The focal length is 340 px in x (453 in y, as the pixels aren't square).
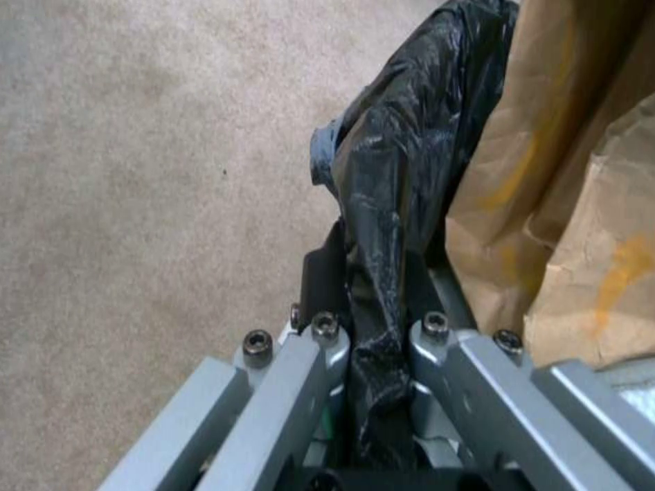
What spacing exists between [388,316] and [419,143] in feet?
0.178

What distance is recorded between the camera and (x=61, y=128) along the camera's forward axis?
435 millimetres

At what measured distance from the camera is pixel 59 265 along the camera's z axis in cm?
37.2

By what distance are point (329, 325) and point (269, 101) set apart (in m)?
0.585

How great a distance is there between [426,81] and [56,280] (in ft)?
1.376

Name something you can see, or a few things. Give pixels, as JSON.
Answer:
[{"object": "black bag liner", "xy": [394, 225]}]

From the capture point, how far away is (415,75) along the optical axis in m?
0.119

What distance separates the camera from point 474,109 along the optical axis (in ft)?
0.463

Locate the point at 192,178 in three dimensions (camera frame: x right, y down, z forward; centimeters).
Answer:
(-19.6, -7.3, 49.1)

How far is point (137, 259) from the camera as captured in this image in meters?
0.412

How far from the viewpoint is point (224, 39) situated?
64.0 cm

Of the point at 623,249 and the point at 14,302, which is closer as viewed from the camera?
the point at 623,249

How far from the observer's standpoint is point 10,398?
1.027 feet

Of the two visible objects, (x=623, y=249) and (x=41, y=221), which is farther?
(x=41, y=221)

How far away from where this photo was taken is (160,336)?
38.9cm

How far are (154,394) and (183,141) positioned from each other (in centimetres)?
28.1

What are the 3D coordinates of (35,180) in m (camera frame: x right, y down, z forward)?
(-0.347, -0.058, 0.396)

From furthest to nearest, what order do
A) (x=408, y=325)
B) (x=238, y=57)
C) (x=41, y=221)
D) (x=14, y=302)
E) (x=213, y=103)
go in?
(x=238, y=57), (x=213, y=103), (x=41, y=221), (x=14, y=302), (x=408, y=325)
